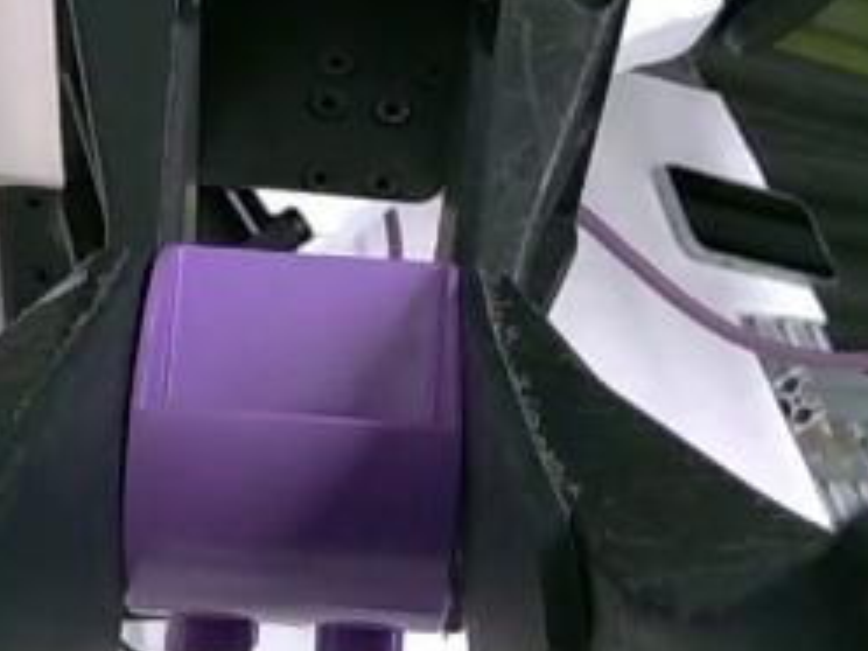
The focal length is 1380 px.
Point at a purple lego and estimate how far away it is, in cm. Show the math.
Pixel: (295, 407)
Edge pixels: (282, 620), (310, 257)
Size in pixels = sqrt((310 - 282)^2 + (620 - 257)^2) = 364 px
Physical size ≈ 3.7 cm
Depth = focal length * physical size / size in pixels = 1380 * 3.7 / 364 = 14.0 cm
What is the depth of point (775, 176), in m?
2.753
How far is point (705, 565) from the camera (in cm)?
6.9
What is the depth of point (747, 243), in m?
0.921
